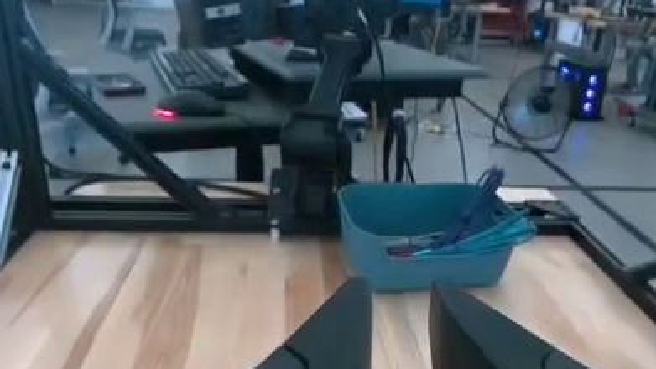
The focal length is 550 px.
Estimate, in the real 3D scene, the distance from the point at [618, 22] to the teal bin at pixel [425, 232]. Give it in feet. Digits only.
16.1

Which of the two, the teal bin at pixel [425, 232] or the point at [618, 22], is further from the camera?
point at [618, 22]

closest to cam between the point at [603, 292] and the point at [556, 136]?
point at [603, 292]

